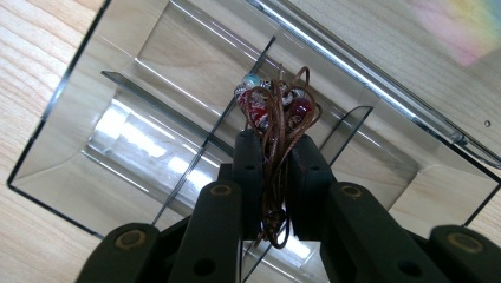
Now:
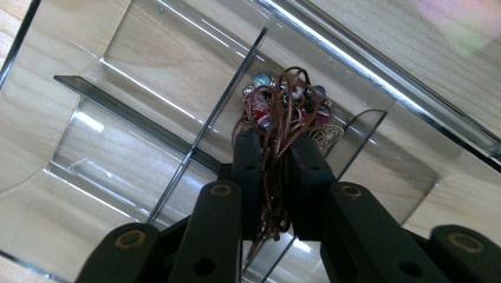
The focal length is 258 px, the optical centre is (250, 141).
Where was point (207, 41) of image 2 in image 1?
[224, 47]
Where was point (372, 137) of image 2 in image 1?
[361, 130]
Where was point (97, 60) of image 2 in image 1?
[132, 60]
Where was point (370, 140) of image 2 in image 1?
[360, 133]
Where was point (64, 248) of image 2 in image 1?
[93, 222]
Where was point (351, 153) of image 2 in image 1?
[342, 143]
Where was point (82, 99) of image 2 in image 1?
[116, 93]
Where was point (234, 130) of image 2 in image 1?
[245, 122]
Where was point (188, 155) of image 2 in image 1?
[205, 142]
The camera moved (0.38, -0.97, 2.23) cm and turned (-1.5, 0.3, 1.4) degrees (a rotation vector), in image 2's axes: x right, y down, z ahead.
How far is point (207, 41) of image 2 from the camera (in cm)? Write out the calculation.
In image 1: (224, 47)
Lens distortion: small
Without the rotation = (224, 47) rotated by (1.5, -0.3, -1.4) degrees = (220, 40)
Shift in x = 220 - 207 = 13 px
Pixels from centre = 220 - 250 = -30 px
Depth = (focal length * move right - pixels from centre * move ahead) / shift = (258 * 0.38 - (-30) * 2.23) / 13 = (98.04 - (-66.9)) / 13 = 164.94 / 13 = 12.7 cm
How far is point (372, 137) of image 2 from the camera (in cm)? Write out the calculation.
In image 1: (361, 130)
Lens distortion: small
Without the rotation = (361, 130) rotated by (1.5, -0.3, -1.4) degrees = (359, 121)
Shift in y = 121 - 137 = -16 px
Pixels from centre = 121 - 141 = -20 px
Depth = (focal length * move down - pixels from centre * move ahead) / shift = (258 * (-0.97) - (-20) * 2.23) / (-16) = (-250.26 - (-44.6)) / (-16) = -205.66 / (-16) = 12.9 cm
